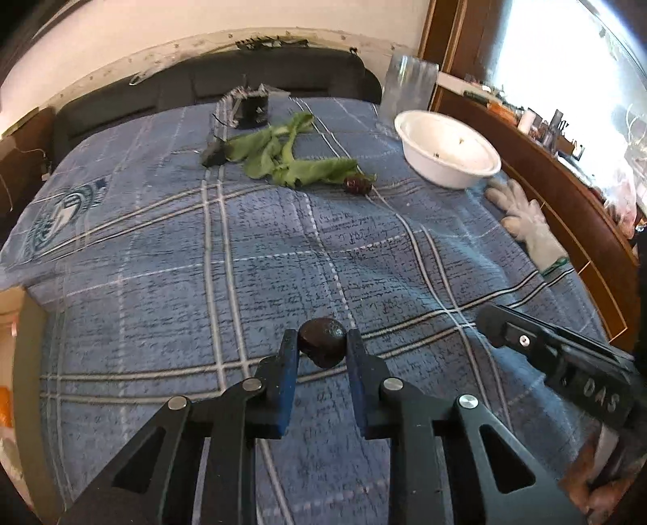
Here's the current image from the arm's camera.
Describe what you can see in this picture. My black gripper holds a small dark brown, roundish object above a blue patterned cloth, with green leaves, a white bowl, a clear cup and a pale glove further back.
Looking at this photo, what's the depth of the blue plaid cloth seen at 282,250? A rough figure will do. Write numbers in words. One hundred seventy-five millimetres
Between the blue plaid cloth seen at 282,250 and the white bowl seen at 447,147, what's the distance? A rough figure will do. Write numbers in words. Two hundred ninety-four millimetres
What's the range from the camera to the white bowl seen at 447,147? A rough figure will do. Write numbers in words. Two hundred ninety-seven millimetres
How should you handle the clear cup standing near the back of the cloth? Grip it gently around its sides and keep it upright so it doesn't tip or crack.
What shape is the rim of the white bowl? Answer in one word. Round
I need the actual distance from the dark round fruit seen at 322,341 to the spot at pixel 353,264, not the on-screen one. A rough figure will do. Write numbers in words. Seventy-eight millimetres
